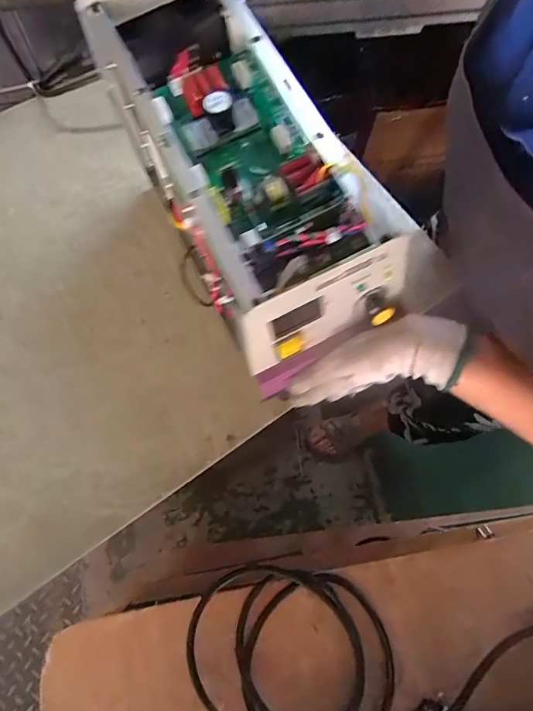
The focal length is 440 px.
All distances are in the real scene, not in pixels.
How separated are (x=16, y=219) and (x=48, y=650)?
546mm

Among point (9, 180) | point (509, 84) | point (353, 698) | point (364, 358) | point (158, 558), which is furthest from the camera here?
point (158, 558)

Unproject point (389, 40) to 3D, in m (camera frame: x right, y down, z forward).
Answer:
(0.276, -0.708, 0.992)

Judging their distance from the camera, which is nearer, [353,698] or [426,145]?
[353,698]

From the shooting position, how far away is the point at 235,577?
21.39 inches

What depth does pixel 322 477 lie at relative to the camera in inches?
46.59

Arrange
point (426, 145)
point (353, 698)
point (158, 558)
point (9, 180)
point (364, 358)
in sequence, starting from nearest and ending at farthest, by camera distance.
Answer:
point (364, 358) < point (353, 698) < point (9, 180) < point (158, 558) < point (426, 145)

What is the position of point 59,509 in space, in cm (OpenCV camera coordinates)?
(-22.9, 17.0, 48.0)

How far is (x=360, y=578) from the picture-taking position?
56.3 cm

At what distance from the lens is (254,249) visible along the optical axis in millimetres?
344

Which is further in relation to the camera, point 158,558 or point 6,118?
point 158,558

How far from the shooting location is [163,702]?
19.93 inches

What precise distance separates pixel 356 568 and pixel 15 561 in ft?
1.307

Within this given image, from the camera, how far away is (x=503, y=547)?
0.573 m

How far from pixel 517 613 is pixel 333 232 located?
531 millimetres

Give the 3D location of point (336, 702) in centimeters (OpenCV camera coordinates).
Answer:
(8.1, 40.2, 51.1)

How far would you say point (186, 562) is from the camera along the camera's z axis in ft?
3.104

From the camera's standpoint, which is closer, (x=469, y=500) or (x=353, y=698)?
(x=353, y=698)

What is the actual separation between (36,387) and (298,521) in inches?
32.10

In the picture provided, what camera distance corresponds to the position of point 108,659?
0.516 m

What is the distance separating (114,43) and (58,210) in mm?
250

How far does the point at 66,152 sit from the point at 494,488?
1181 millimetres

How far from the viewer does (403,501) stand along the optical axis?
1.151 meters
